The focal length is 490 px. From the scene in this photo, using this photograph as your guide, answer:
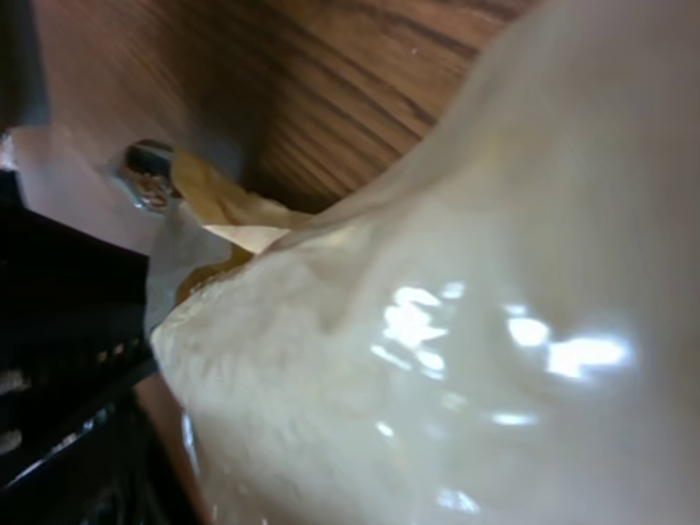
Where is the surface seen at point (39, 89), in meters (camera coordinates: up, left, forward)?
(0.132, 0.237, 0.367)

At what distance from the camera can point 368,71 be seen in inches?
4.18

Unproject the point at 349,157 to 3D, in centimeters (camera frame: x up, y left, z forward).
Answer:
(2.5, 0.0, 11.8)

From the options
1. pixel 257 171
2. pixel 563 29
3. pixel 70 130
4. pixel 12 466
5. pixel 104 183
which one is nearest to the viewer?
pixel 563 29

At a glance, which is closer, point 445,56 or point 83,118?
point 445,56

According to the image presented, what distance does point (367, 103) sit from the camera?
109mm

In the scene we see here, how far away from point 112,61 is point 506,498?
9.73 inches

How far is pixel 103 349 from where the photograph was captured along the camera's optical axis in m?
0.13

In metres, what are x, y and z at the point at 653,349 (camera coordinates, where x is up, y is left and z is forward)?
(-0.012, -0.041, 0.066)

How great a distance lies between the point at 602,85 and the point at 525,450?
5.5cm

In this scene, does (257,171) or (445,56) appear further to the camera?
(257,171)

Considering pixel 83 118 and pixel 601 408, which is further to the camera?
pixel 83 118

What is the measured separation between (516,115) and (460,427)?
0.165 feet

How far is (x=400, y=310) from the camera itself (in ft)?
0.27

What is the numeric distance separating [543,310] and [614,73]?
0.03 m

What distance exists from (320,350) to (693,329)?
56 mm

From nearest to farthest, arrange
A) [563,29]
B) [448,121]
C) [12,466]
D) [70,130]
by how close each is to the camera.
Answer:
[563,29] → [448,121] → [12,466] → [70,130]

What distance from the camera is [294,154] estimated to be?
0.444 ft

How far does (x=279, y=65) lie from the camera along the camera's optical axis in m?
0.13

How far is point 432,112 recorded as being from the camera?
96 millimetres

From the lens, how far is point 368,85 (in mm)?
107

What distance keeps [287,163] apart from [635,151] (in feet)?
0.31

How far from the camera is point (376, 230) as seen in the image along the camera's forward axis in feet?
0.28
